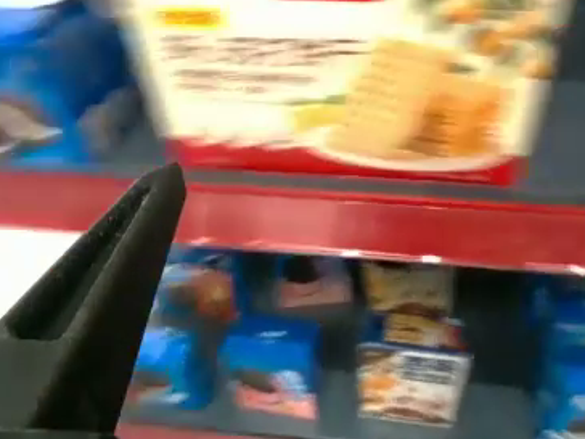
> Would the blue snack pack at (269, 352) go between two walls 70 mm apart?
nope
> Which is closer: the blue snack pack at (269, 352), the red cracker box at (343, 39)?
the red cracker box
